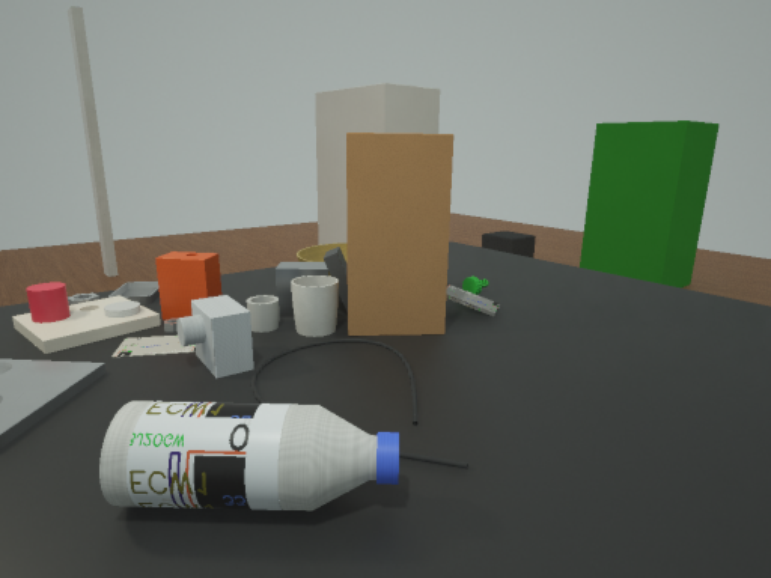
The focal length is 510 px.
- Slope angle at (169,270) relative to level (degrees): 90
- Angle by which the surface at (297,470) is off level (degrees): 71
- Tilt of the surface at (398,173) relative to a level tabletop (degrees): 90
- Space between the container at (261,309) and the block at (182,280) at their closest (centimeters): 5.4
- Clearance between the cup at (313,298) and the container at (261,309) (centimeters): 1.9
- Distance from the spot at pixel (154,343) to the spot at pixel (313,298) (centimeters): 18.2
